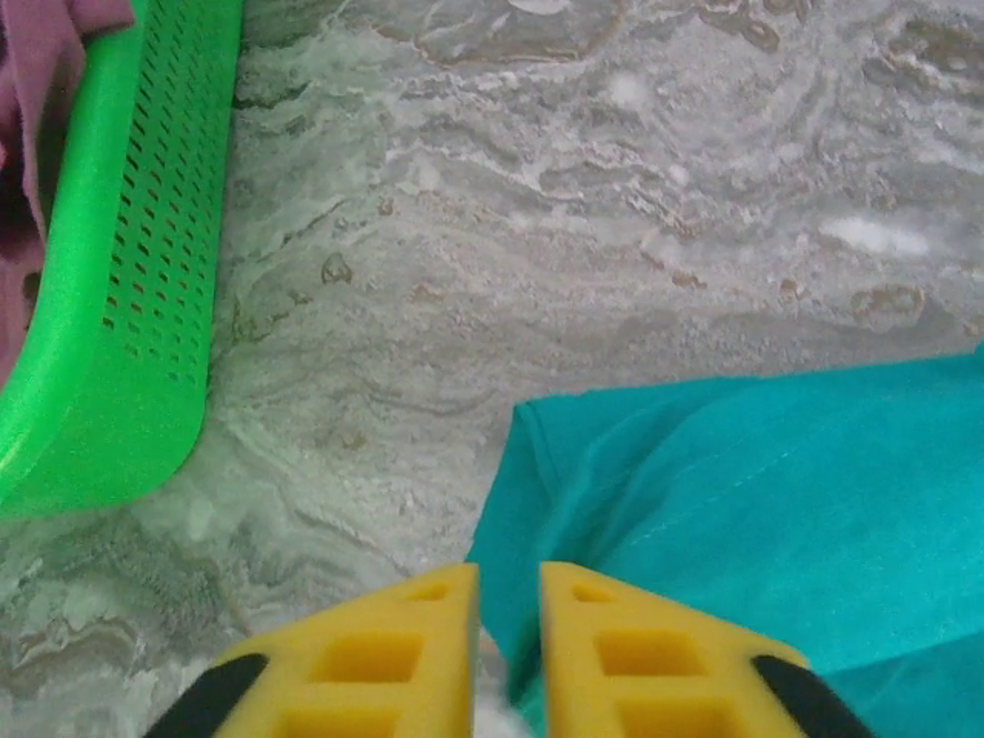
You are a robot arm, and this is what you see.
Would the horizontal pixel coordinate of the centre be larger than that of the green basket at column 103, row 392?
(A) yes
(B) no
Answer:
(A) yes
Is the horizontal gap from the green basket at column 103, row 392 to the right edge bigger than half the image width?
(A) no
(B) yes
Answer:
(B) yes
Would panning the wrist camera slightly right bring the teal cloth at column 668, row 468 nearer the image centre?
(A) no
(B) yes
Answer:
(B) yes
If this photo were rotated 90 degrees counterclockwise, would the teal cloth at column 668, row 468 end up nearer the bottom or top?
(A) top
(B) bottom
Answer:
(A) top
